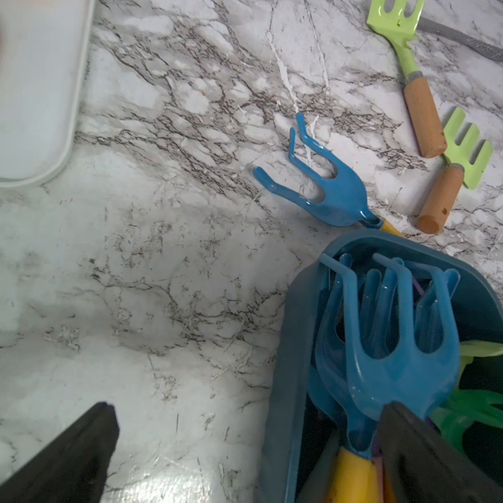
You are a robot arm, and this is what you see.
To reach the stray blue rake at (327,191), how far do I go left or right, up or down, forward or back? -> right 7.3 centimetres, up 2.6 centimetres, forward 17.6 centimetres
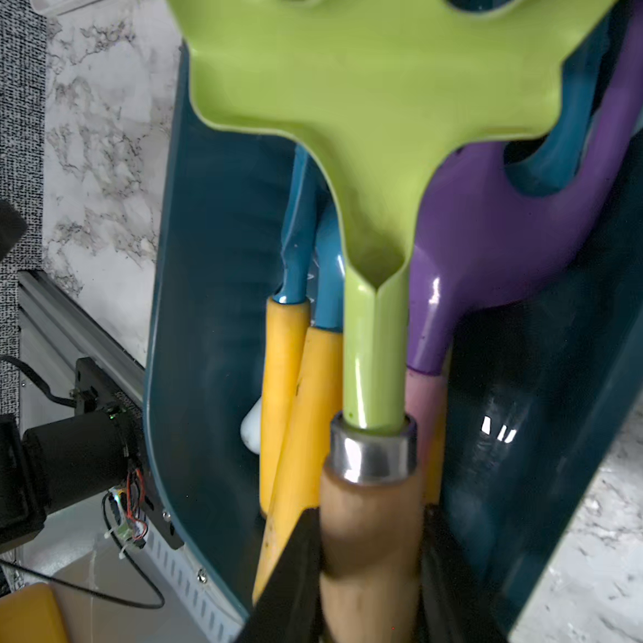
To reach the lime rake at (385,114), how far do I go left or right, up or down, forward or back? -> right 0.3 centimetres, up 8.9 centimetres, forward 1.4 centimetres
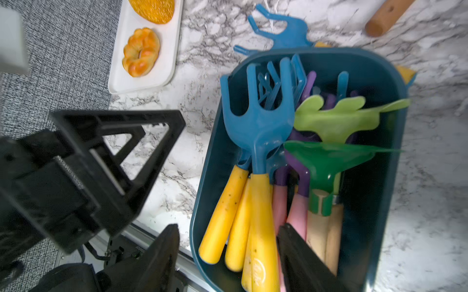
To reach the blue rake at (258,141), how far do I go left or right, up or down, forward or back? -> right 2.8 centimetres, up 1.9 centimetres, forward 7.6 centimetres
